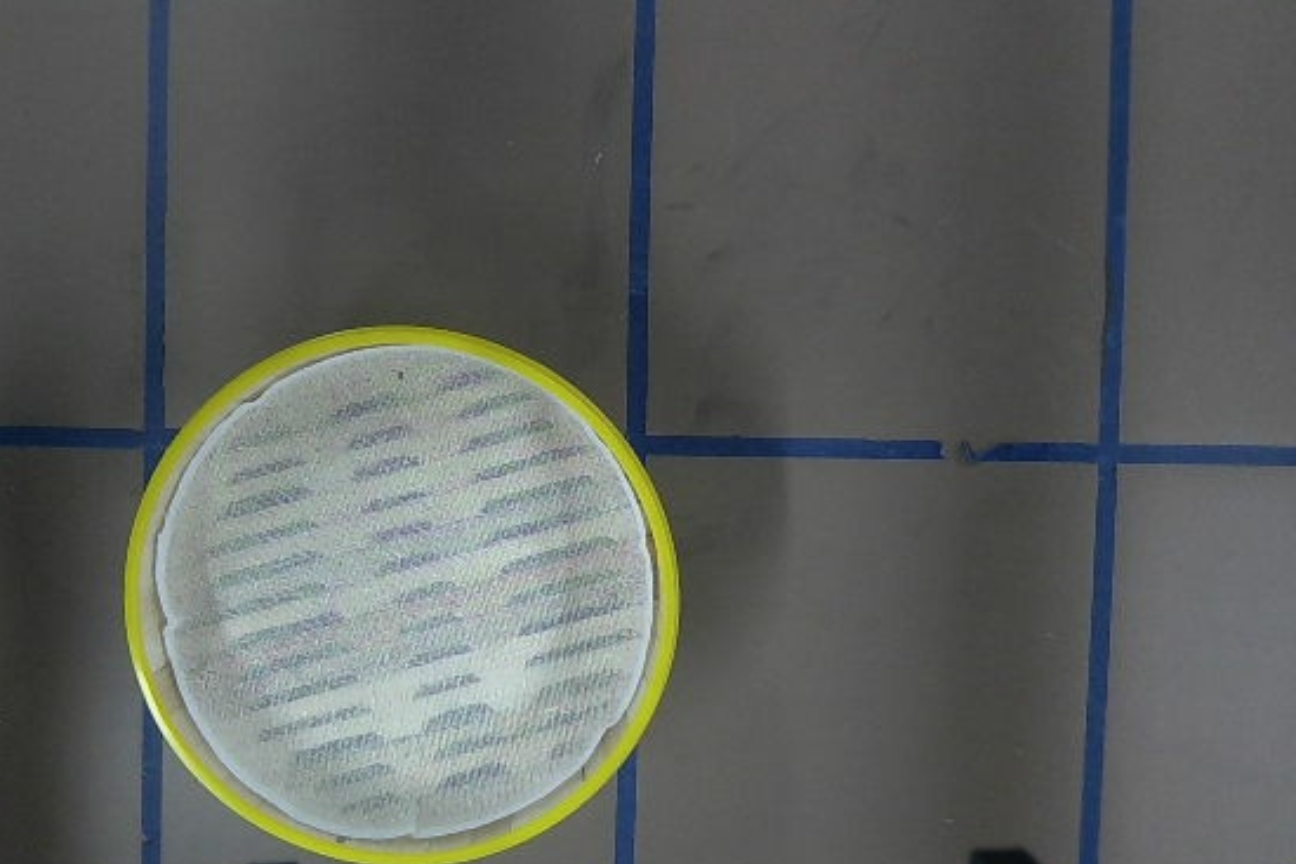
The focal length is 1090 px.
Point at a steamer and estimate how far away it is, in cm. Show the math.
Pixel: (406, 596)
Edge pixels: (126, 597), (679, 597)
Span in pixels = 679 - 126 = 553 px
Actual span ≈ 22.6 cm
Depth = focal length × actual span / span in pixels = 1090 × 22.6 / 553 = 44.5 cm
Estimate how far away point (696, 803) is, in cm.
56.2
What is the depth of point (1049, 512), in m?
0.553
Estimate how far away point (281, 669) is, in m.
0.471
